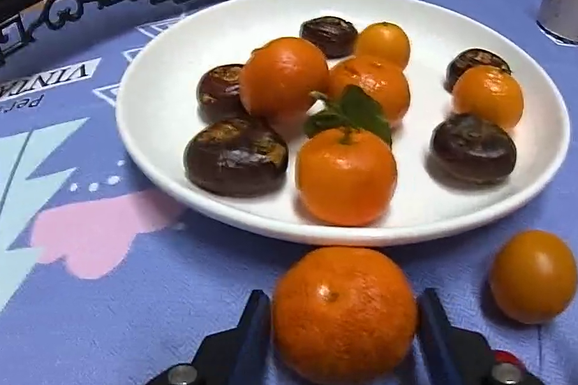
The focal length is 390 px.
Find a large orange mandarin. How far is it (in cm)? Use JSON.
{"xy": [342, 303], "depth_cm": 10.5}
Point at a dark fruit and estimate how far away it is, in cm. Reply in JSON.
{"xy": [236, 157], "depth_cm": 15.6}
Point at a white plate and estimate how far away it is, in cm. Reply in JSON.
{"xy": [158, 111], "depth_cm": 19.1}
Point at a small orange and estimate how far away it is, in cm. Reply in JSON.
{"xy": [487, 94], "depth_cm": 19.1}
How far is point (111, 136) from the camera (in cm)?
20.5
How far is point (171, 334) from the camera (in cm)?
13.3
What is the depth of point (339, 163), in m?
0.144
